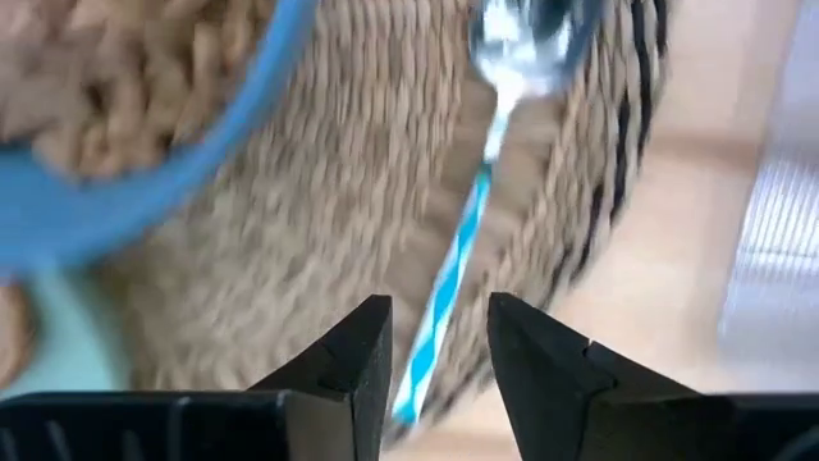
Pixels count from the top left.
<question>Compute the lateral displacement of the spoon @ (530, 33) from the center of the fingertips. [inches]</question>
<answer>Right: 1.1 inches.</answer>
<question>Up or down from the gripper's aim in the wrist cam: how far to the spoon @ (530, 33)? [inches]</question>
<answer>Up: 2.7 inches.</answer>
<question>Teleop check — nudging the hand 3 inches forward, would it still be short of the spoon @ (530, 33)?</question>
<answer>No.</answer>
